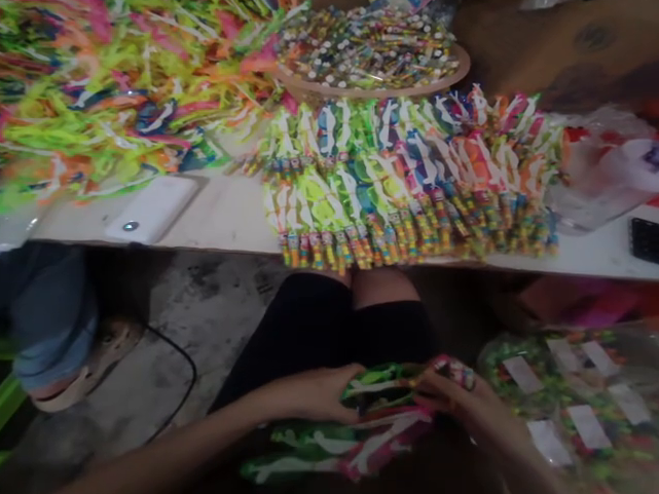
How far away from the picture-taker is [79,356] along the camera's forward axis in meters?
0.814

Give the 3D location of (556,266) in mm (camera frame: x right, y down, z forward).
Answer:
(319, 33, 457)

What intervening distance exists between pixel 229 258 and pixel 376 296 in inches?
26.69

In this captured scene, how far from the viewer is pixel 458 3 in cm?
57.4

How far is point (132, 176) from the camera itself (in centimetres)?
54.8

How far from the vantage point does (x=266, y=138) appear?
1.817 feet

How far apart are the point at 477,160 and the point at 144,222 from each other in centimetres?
48.2

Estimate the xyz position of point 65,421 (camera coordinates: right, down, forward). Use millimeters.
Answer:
(-622, 531, 881)

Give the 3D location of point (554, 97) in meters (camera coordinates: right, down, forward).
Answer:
(0.417, -0.370, 0.538)

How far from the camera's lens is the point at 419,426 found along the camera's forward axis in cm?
41.1

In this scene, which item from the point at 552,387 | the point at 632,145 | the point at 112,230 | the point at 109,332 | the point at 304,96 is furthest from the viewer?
the point at 109,332

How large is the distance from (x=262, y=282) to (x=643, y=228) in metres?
0.931

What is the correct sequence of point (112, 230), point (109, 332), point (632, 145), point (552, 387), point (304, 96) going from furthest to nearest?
point (109, 332) > point (552, 387) > point (304, 96) > point (112, 230) > point (632, 145)

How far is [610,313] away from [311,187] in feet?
2.415

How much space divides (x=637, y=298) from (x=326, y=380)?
779 millimetres

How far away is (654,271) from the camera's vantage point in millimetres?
449

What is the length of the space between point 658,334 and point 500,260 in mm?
590

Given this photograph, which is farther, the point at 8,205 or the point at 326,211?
the point at 8,205

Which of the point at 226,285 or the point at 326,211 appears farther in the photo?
the point at 226,285

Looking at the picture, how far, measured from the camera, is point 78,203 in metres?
0.518

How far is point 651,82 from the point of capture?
512 mm

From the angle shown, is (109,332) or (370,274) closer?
(370,274)

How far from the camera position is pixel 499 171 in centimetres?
43.5
